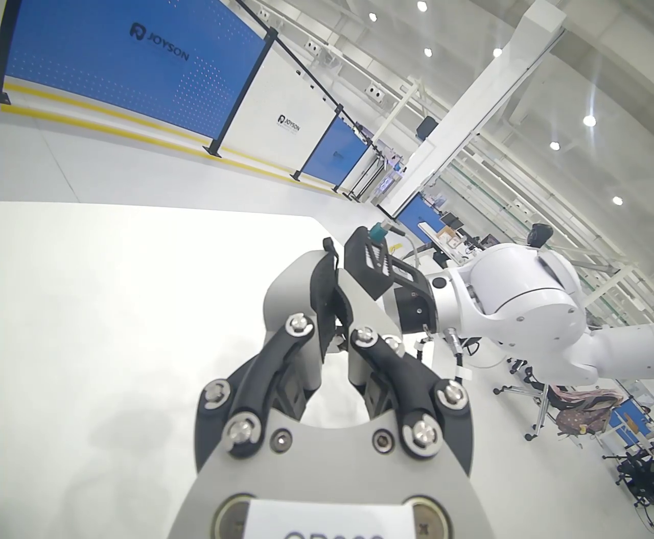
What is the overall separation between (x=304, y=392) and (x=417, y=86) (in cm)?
595.6

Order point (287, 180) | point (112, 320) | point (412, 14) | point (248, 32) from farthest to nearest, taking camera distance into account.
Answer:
point (412, 14), point (287, 180), point (248, 32), point (112, 320)

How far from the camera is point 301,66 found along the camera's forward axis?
7.316ft

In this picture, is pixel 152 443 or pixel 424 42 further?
pixel 424 42

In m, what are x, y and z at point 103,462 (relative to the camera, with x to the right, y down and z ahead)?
(-0.172, 0.145, 0.167)

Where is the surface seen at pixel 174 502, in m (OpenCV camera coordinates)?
(-0.124, 0.183, 0.177)

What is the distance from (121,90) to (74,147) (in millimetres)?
556

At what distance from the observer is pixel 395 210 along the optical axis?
517.5 cm

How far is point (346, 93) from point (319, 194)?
2.865 m

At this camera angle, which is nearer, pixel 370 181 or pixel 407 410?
pixel 407 410

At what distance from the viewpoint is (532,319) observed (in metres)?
0.214

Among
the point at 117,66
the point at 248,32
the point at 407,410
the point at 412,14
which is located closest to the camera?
the point at 407,410

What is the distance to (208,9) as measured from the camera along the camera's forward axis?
146.1 centimetres

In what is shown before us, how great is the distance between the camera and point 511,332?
229 millimetres

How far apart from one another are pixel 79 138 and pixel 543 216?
21.836ft

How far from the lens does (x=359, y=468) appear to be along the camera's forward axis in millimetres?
54

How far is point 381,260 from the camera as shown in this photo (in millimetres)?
202

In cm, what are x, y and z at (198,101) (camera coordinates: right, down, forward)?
(-106.1, -134.2, 186.8)

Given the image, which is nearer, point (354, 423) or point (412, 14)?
point (354, 423)

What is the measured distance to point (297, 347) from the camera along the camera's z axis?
0.085 m

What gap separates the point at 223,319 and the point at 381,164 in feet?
16.583

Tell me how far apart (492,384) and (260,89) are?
3742 millimetres

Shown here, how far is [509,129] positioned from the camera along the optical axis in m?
4.498
